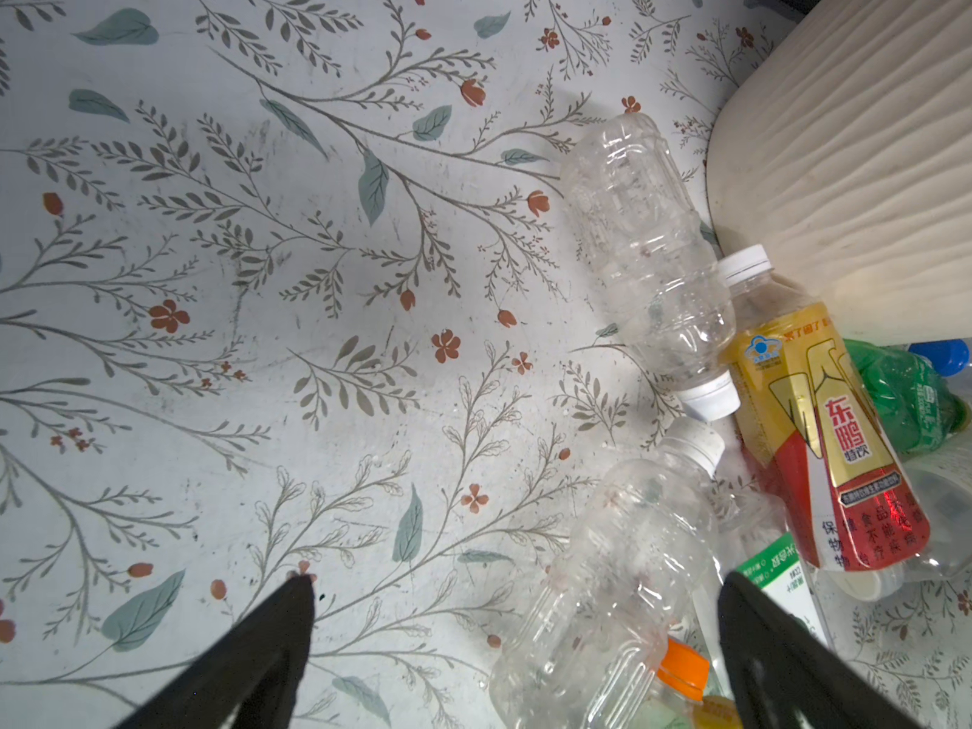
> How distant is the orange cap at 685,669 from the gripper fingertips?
16.7 cm
